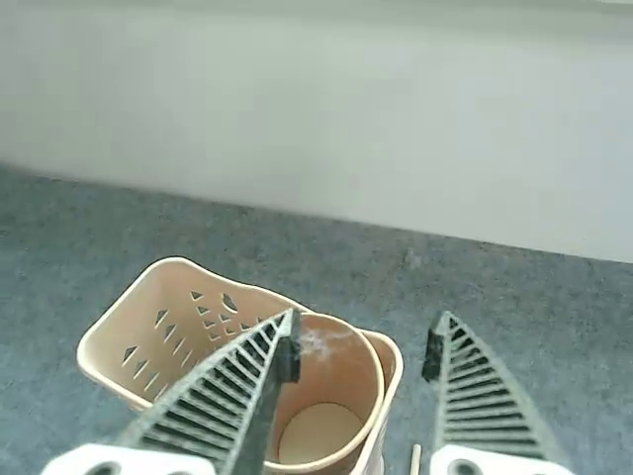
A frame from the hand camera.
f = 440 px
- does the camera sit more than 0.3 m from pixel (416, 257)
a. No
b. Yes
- b
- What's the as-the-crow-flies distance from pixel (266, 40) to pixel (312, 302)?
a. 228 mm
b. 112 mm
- a
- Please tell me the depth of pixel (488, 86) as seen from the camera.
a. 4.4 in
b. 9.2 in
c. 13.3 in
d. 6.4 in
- c
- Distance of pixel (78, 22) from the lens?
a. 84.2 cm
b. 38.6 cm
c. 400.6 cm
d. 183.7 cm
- b
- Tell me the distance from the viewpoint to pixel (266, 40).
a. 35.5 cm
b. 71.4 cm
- a
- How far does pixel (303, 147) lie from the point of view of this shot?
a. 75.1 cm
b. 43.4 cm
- b
